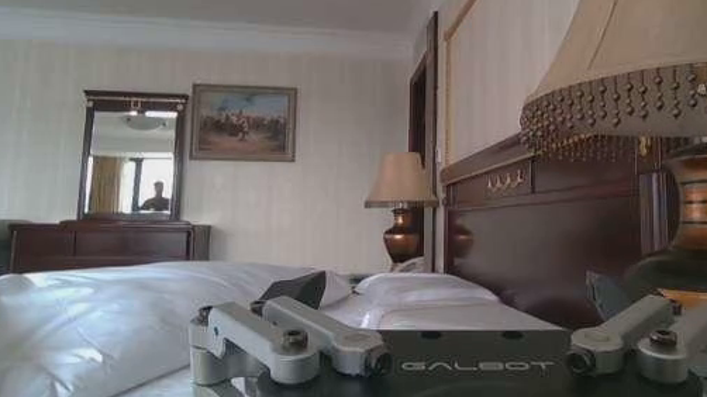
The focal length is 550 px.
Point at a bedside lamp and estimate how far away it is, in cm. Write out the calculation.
Pixel: (402, 186)
Endpoints: (383, 159), (419, 247)
Apparent span = sqrt((419 - 383)^2 + (247 - 159)^2) = 95 px
Physical span: about 55.9 cm
Distance = focal length * physical span / apparent span = 550 * 55.9 / 95 = 323.6 cm
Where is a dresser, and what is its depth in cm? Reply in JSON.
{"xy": [73, 244], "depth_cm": 365.8}
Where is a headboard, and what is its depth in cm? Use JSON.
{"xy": [533, 223], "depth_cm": 163.7}
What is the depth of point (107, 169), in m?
4.156
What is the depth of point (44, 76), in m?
4.189
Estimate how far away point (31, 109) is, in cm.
414.7
